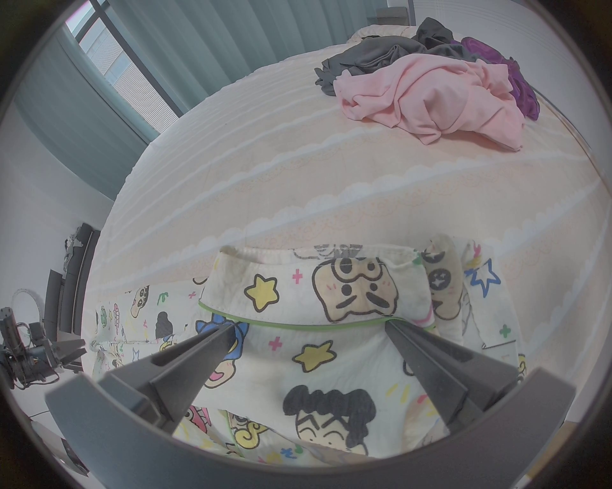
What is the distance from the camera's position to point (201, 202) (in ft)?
0.594

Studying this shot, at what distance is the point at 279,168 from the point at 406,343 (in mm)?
175

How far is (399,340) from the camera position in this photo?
0.225ft

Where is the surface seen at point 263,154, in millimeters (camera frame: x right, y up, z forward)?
(-50, 108, 180)

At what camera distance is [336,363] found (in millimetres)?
79

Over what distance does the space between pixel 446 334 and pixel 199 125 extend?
0.662m

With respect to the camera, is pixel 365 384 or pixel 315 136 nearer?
pixel 365 384

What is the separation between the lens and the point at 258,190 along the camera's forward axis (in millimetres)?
155

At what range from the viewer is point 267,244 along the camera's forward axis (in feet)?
0.404

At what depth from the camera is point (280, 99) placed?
257 mm

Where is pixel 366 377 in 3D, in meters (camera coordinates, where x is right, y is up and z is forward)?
(0.034, -0.073, 0.072)

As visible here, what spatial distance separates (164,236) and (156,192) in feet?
0.627

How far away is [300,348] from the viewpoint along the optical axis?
0.084 meters

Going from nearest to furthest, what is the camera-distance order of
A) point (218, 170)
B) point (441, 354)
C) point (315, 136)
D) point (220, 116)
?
point (441, 354) < point (315, 136) < point (218, 170) < point (220, 116)

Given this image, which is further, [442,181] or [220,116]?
[220,116]

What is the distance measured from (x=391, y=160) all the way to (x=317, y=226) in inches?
3.60

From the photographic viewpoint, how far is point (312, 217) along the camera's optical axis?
12.4 centimetres

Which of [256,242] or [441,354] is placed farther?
[256,242]

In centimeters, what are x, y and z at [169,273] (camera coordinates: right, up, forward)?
(-14.9, -3.2, 14.8)

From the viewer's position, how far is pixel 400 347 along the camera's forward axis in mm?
68

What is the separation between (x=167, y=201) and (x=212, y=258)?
20.2cm

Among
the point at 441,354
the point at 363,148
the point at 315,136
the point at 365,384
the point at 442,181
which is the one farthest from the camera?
the point at 315,136

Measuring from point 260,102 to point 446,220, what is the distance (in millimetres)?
403
